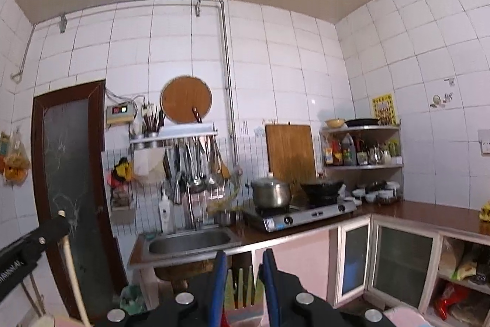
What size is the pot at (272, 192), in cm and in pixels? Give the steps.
Real size ≈ 23.3 cm
Opposite edges: (252, 194), (290, 187)
Apparent size = √((290 − 252)² + (194 − 187)²) = 39 px
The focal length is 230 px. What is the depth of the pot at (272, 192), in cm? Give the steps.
Depth = focal length × real size / apparent size = 230 × 23.3 / 39 = 137.4 cm
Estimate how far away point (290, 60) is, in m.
1.769
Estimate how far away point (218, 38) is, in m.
1.531
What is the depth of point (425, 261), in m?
1.001
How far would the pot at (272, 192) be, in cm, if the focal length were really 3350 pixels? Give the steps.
Depth = focal length × real size / apparent size = 3350 × 23.3 / 39 = 2001.4 cm
